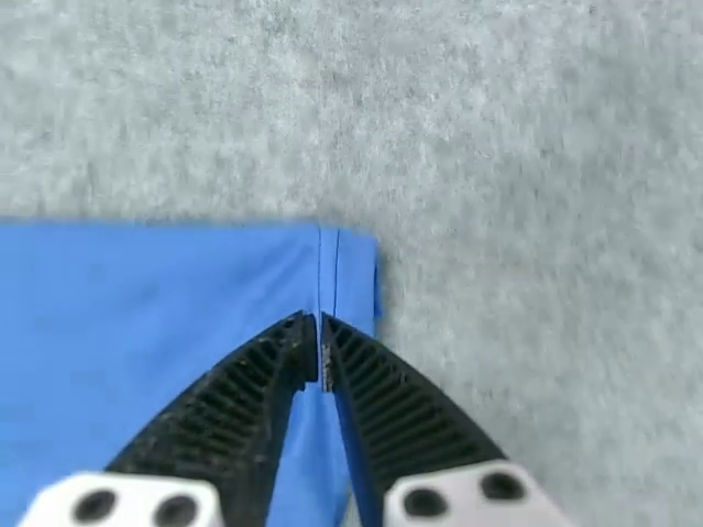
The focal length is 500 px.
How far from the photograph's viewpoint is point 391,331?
0.227 metres

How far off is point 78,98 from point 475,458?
0.205 m

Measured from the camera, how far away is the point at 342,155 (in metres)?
0.216

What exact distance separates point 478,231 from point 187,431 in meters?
0.166

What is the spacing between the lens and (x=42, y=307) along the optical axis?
206 millimetres

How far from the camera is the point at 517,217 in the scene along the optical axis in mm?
226

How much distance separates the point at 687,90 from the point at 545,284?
0.107 metres

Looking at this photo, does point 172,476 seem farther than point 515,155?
No

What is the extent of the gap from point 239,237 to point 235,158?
0.122 ft

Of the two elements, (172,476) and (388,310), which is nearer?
(172,476)

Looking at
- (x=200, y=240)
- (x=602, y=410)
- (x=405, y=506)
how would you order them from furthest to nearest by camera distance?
(x=602, y=410), (x=200, y=240), (x=405, y=506)

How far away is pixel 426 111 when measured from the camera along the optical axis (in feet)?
0.714

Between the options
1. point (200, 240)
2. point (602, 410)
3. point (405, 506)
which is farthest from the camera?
point (602, 410)

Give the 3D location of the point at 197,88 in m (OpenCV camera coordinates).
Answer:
(-0.064, -0.073, 0.208)

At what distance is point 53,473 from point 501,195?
22.8 centimetres

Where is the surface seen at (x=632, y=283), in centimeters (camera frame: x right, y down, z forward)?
(13.0, 0.9, 23.5)

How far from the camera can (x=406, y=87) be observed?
8.49 inches

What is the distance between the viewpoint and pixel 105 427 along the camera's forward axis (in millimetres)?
209

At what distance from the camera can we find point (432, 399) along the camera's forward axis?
0.325 feet

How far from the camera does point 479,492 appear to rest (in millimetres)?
76

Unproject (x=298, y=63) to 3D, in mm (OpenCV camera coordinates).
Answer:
(-22, -85, 211)

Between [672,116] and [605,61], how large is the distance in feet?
0.132

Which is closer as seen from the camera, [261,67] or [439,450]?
[439,450]
